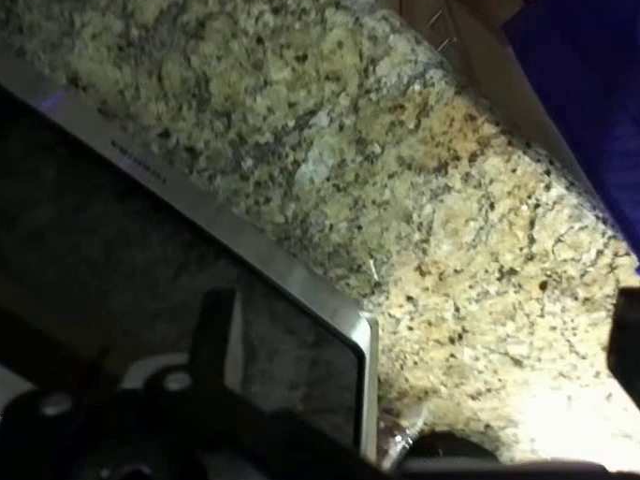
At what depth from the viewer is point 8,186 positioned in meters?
0.411

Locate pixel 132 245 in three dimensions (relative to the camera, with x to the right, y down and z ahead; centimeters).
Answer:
(-12.3, 0.4, 44.7)

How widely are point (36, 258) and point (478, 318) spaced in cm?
36.8

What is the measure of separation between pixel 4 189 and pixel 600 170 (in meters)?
0.364

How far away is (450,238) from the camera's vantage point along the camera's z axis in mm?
560

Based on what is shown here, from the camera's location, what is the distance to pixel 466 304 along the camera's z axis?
1.937ft

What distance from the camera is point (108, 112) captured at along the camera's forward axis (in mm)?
531

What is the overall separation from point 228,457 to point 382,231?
0.478 metres

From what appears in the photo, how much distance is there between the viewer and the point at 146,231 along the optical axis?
461mm

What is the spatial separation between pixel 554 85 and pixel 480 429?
1.066 ft

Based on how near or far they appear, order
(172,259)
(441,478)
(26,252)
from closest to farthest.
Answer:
(441,478) → (26,252) → (172,259)

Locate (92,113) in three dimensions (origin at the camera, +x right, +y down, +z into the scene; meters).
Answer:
(-0.170, -0.094, 0.508)

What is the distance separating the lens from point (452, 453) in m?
0.641

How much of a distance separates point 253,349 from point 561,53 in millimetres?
342

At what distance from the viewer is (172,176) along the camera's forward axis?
0.511 m

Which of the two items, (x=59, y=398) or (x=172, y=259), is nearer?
(x=59, y=398)

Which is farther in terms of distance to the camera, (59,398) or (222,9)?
(222,9)

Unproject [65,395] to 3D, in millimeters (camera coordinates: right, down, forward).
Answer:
(-41, 25, 108)

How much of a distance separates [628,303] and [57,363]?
291 millimetres

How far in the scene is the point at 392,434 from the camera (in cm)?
64.8

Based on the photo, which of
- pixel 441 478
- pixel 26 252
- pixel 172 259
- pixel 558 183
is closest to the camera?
pixel 441 478

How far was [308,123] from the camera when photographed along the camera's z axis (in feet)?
1.711
